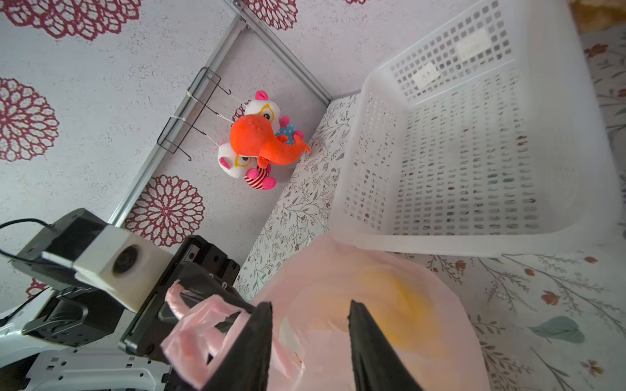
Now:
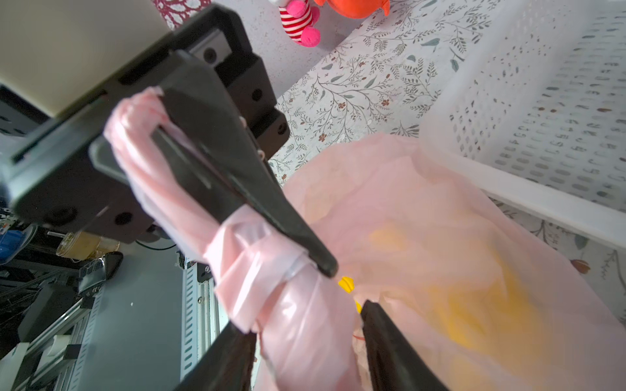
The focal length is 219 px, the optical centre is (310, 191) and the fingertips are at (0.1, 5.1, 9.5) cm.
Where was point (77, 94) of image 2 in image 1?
[144, 298]
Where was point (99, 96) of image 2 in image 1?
[154, 294]
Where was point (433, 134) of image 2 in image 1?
[337, 226]
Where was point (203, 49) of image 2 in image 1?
[188, 254]
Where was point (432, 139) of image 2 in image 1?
[338, 230]
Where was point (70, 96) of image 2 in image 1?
[141, 300]
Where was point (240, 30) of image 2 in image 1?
[200, 239]
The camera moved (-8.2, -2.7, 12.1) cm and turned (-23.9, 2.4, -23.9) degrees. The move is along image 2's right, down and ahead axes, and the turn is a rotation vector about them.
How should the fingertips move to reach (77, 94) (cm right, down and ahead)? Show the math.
In image 1: (144, 298)
Lens distortion: small
Without the rotation = (144, 298) rotated by (23.9, -2.4, 23.9) degrees = (127, 129)
Disparity in x = 127 - 77 = 50 px
Pixels from centre = 127 - 310 = -183 px
Depth = (focal length × move right - pixels from centre × move ahead) / disparity = (219 × (-8.2) - (-183) × 12.1) / 50 = (-1795.8 - (-2214.3)) / 50 = 418.5 / 50 = 8.4 cm
Right of the camera ≈ -9.0 cm
Down from the camera ≈ -3.5 cm
Offset = (right, down, depth) - fingertips = (-9.0, -3.5, 8.4) - (0.1, 5.1, 9.5) = (-9.1, -8.6, -1.1) cm
Between the fingers? no
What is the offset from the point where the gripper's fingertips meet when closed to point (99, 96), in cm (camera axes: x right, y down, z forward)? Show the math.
In image 1: (154, 294)
Lens distortion: small
Without the rotation = (154, 294) rotated by (23.9, -2.4, 23.9) degrees = (137, 129)
Disparity in x = 137 - 99 = 38 px
Pixels from centre = 137 - 310 = -173 px
Depth = (focal length × move right - pixels from centre × move ahead) / disparity = (219 × (-8.2) - (-173) × 12.1) / 38 = (-1795.8 - (-2093.3)) / 38 = 297.5 / 38 = 7.8 cm
Right of the camera ≈ -7.6 cm
Down from the camera ≈ -3.2 cm
Offset = (right, down, depth) - fingertips = (-7.6, -3.2, 7.8) - (0.1, 5.1, 9.5) = (-7.7, -8.3, -1.7) cm
Between the fingers? no
